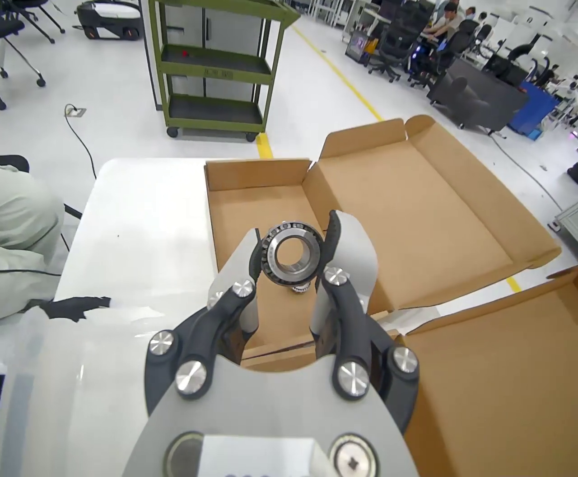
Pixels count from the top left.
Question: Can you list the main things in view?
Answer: In view are a gripper holding a metal ring-shaped bearing, open cardboard boxes, a white table, a wheeled cart, office chairs and some people in the background.

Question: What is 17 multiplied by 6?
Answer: It's 102.

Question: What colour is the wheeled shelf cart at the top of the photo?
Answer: The wheeled shelf cart is green.

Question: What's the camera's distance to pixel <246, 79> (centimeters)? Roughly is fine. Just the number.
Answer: 121

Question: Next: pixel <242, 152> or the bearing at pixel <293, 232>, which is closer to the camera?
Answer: bearing at pixel <293, 232>

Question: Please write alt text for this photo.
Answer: A two-fingered gripper holds a round metal bearing above an open cardboard box on a white table in a busy workspace.

